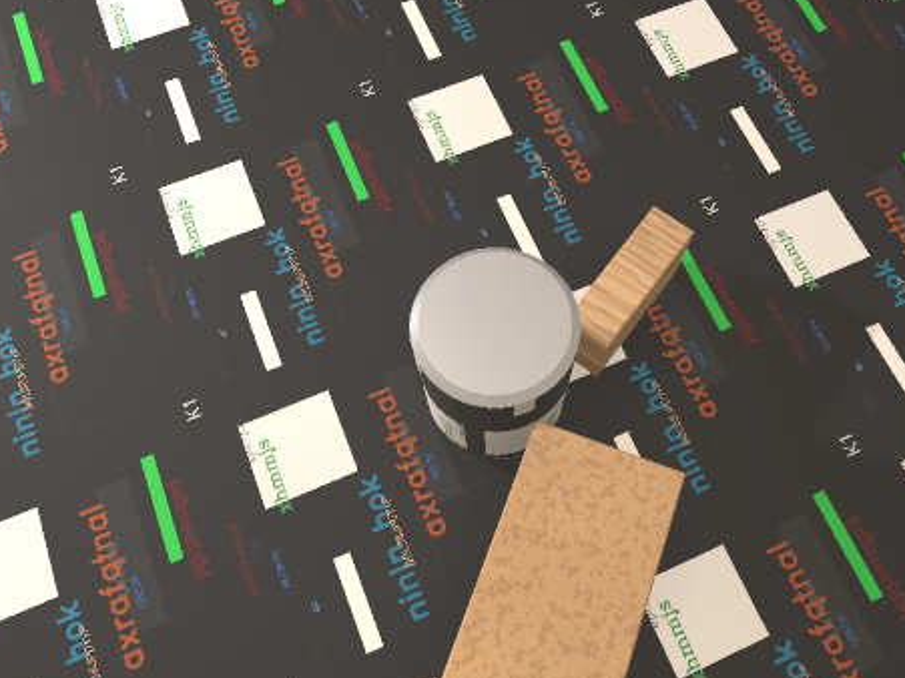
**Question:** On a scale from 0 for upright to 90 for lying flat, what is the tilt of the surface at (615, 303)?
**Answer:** about 90 degrees

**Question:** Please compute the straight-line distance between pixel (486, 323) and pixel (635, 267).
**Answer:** about 0.110 metres

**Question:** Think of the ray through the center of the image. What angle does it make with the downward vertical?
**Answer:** about 20 degrees

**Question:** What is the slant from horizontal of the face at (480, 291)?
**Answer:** about 0 degrees

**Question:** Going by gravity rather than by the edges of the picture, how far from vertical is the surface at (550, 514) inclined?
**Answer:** about 90 degrees

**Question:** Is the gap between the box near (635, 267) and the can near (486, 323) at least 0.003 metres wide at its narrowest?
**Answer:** yep

